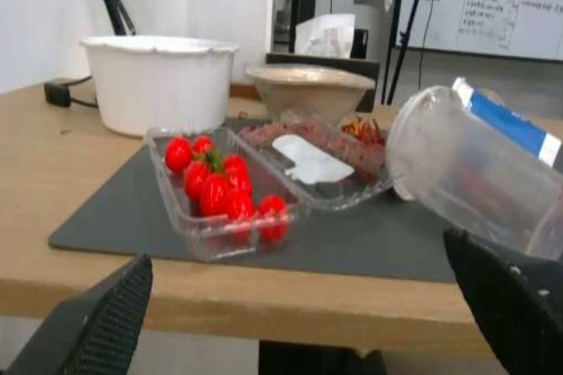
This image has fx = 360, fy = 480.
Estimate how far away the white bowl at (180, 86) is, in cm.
47.0
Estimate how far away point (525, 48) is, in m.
2.449
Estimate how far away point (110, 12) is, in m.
0.646
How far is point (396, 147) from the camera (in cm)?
32.1
